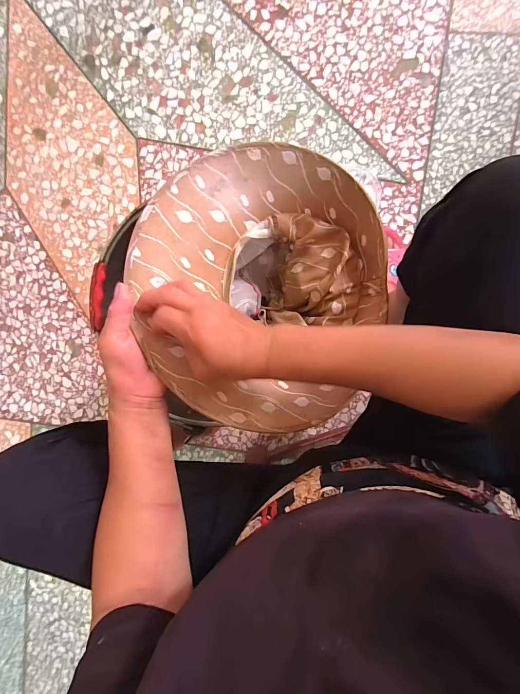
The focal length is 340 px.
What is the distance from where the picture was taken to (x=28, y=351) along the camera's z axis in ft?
2.618

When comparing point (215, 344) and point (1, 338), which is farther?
point (1, 338)

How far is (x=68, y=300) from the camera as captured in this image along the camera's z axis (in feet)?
2.548

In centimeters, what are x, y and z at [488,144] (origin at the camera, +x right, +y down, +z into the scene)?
(44.4, -39.3, 65.5)

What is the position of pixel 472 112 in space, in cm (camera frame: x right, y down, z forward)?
(41.2, -45.4, 65.3)

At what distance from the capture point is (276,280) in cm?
51.1

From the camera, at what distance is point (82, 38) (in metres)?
0.715

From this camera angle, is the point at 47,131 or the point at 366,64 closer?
the point at 366,64

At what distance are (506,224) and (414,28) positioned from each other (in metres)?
0.636

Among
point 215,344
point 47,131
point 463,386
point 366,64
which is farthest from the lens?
point 47,131

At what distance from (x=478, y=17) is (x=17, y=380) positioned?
1.226m

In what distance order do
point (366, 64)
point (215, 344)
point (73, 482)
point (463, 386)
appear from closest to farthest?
point (463, 386)
point (215, 344)
point (73, 482)
point (366, 64)

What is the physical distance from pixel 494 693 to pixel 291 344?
23.6 cm

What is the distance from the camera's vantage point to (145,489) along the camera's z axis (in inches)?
13.02

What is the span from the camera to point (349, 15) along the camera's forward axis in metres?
0.657

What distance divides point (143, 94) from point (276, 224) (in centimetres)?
54.9

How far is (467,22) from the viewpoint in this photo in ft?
2.091

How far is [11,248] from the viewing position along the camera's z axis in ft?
2.547

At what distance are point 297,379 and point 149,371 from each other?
153mm

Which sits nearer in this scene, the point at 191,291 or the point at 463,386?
the point at 463,386

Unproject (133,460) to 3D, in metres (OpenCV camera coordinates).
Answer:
(-0.125, 0.113, 0.334)

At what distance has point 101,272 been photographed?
458 mm

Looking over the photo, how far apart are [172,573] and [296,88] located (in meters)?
0.836
